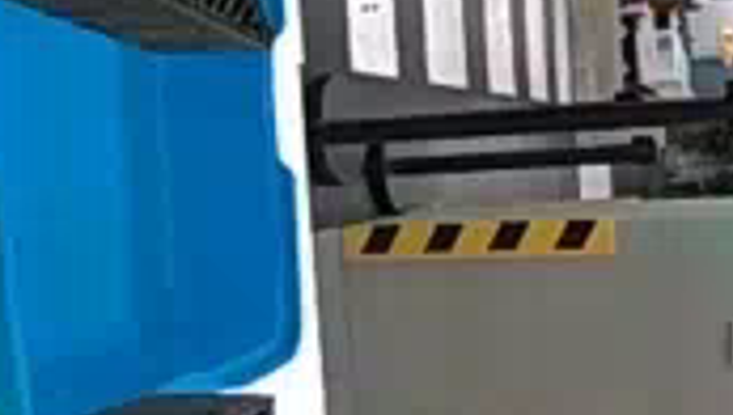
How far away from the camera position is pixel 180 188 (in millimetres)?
602

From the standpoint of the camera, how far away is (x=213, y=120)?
1.960 ft

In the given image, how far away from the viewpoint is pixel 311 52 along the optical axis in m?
2.64

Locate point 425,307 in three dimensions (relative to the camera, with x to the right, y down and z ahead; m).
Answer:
(0.178, 0.288, 2.689)

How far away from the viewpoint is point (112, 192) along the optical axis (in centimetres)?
57.5

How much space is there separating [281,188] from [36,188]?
0.452 ft

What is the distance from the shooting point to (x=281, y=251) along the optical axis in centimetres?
59.6

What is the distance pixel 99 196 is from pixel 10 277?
17.5cm

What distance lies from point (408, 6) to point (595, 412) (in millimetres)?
1628

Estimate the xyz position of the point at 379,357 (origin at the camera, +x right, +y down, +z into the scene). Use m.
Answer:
(0.047, 0.441, 2.751)

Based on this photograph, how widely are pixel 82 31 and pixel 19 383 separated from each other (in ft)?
0.75

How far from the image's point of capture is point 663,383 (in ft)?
8.02

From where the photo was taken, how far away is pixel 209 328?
0.60m

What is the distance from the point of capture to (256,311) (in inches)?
23.48

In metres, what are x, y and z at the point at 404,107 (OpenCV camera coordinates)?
(0.146, -0.353, 3.326)

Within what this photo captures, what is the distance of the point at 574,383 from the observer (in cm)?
254.0
